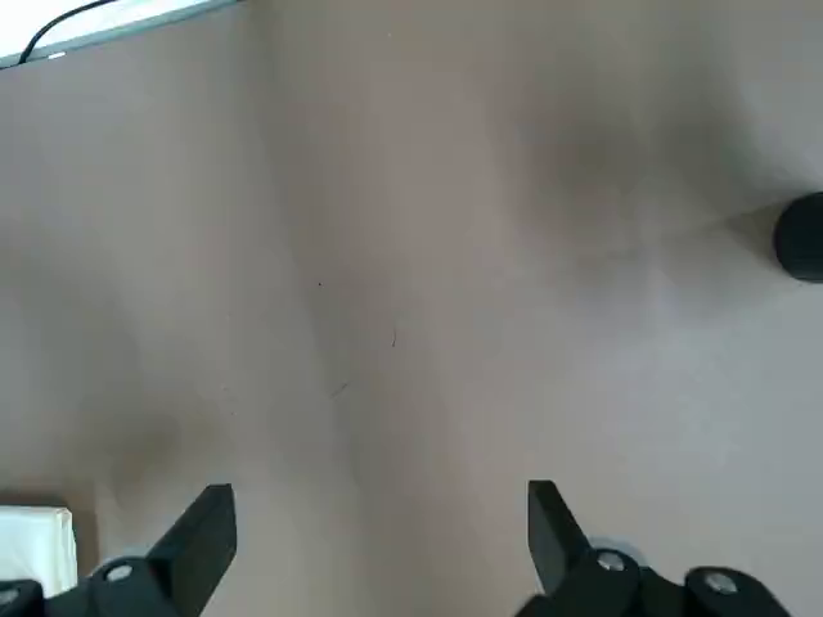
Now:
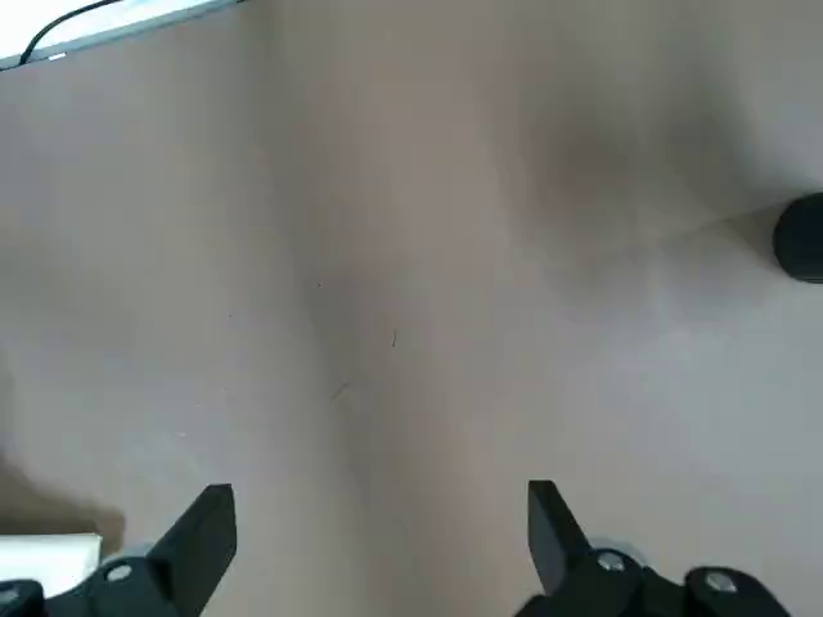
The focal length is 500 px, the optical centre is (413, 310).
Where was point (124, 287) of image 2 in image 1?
[123, 286]
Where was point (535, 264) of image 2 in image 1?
[535, 264]
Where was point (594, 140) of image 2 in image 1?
[594, 140]
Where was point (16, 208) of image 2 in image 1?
[15, 208]
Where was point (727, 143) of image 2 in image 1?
[727, 143]
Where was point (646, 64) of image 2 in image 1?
[646, 64]
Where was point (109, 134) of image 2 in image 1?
[109, 133]
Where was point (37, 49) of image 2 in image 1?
[37, 48]
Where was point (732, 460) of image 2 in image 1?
[732, 461]
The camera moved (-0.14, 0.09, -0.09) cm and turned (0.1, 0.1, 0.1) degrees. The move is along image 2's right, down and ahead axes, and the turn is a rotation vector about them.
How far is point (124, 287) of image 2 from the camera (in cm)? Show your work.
Match in image 1: (123, 286)
Lens distortion: small
Without the rotation = (123, 286) rotated by (-0.1, -0.1, -0.1) degrees = (122, 287)
Disparity in x = 122 − 124 = -2 px, too small to triangulate
Estimated depth ≈ 54.1 cm
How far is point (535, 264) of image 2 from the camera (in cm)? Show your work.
Match in image 1: (535, 264)
Lens distortion: small
Without the rotation = (535, 264) rotated by (-0.1, -0.1, -0.1) degrees = (534, 265)
Disparity in x = 534 − 535 = -1 px, too small to triangulate
Estimated depth ≈ 53.0 cm
